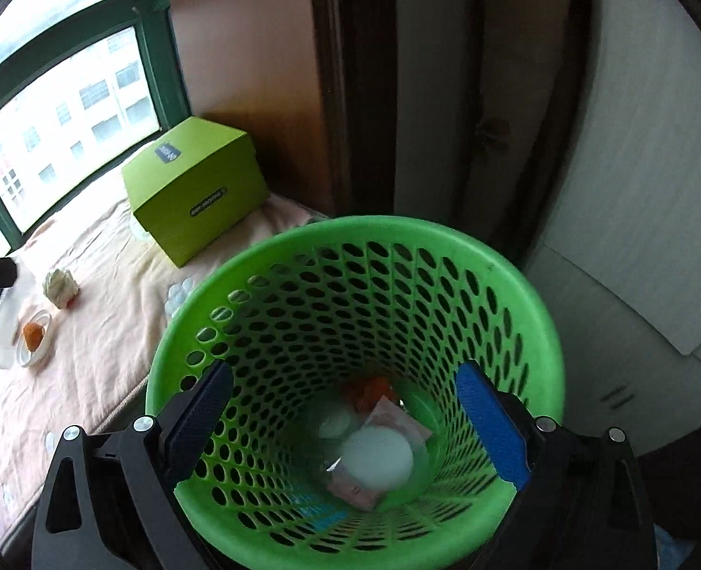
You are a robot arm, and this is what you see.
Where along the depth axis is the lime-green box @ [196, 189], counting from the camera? 245 mm
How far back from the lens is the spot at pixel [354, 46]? 174 mm
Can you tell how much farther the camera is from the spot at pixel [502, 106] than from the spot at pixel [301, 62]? 163 mm
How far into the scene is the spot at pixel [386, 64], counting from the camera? 207 mm
